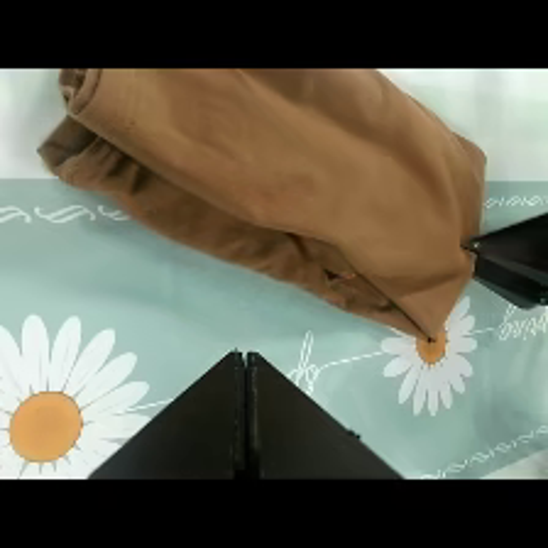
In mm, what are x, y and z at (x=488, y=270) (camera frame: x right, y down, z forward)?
(175, -10, 442)

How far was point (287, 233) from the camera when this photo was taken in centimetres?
37.9

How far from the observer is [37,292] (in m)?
0.309

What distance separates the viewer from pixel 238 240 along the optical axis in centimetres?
36.5

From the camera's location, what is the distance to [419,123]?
388 millimetres

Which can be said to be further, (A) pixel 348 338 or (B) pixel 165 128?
(A) pixel 348 338

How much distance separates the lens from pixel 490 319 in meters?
0.525

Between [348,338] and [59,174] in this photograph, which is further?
[348,338]

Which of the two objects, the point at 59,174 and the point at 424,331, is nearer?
the point at 59,174

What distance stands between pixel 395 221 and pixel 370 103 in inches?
3.03

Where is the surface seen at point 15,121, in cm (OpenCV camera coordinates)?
(-12.4, -8.4, 30.4)

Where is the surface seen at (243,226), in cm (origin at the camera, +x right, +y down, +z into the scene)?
(-0.7, -3.6, 36.6)

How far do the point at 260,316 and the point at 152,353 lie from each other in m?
0.079

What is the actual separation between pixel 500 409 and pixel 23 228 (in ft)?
1.435

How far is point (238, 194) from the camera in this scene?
1.049 feet

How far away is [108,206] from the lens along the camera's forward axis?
0.331m

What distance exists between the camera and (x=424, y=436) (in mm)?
477

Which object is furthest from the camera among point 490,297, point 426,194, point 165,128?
point 490,297

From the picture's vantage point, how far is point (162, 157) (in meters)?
0.296

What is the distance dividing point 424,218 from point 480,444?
23.3cm

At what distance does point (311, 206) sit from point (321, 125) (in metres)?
0.052

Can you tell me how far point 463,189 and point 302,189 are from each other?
0.161 m

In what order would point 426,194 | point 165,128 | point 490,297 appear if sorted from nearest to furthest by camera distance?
point 165,128 → point 426,194 → point 490,297
